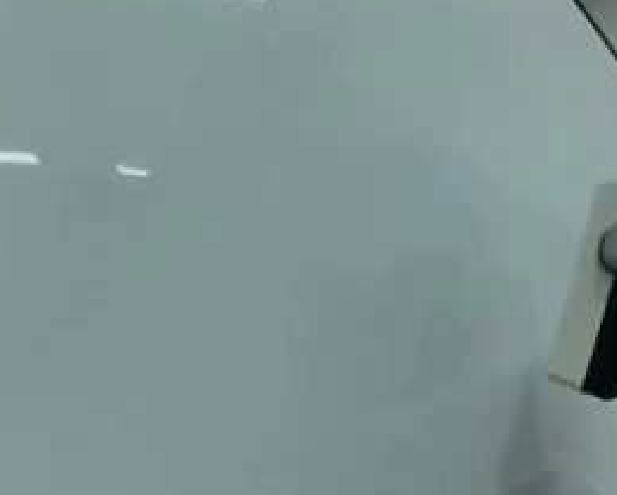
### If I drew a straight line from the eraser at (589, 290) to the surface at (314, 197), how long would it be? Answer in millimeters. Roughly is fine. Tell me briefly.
~135 mm

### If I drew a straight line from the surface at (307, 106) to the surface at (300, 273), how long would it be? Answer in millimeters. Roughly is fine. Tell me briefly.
~83 mm

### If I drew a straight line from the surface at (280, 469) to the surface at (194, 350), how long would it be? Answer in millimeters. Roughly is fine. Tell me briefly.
~59 mm

